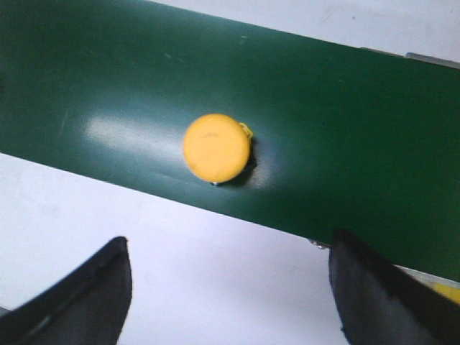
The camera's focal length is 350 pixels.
1. Determine the physical width of the yellow button at pixel column 216, row 140. Answer in metres.
About 0.039 metres.
2. Depth estimate for the yellow button at pixel column 216, row 140, please. Answer in metres.
About 0.202 metres.
